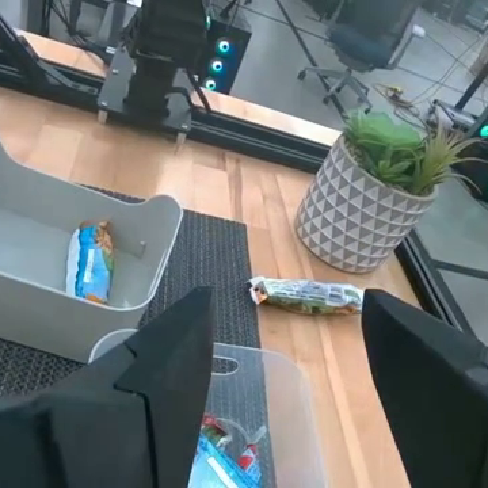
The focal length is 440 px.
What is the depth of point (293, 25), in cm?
435.7
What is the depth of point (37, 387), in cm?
30.3
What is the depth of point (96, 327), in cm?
29.0
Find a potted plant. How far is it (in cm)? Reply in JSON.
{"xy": [373, 191], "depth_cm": 46.4}
